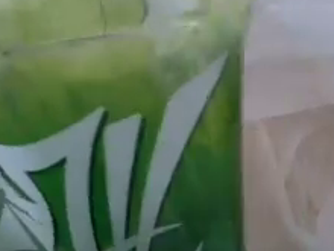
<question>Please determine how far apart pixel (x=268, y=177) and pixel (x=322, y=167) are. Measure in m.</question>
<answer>~0.025 m.</answer>
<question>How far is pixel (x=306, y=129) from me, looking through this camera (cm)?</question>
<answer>~23.4 cm.</answer>
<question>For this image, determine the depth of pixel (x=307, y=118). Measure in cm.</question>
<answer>~22.4 cm.</answer>
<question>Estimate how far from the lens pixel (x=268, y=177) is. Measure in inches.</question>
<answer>~9.0 in.</answer>
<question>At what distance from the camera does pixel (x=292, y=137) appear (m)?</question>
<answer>~0.237 m.</answer>
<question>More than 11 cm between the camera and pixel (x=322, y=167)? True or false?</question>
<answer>True.</answer>
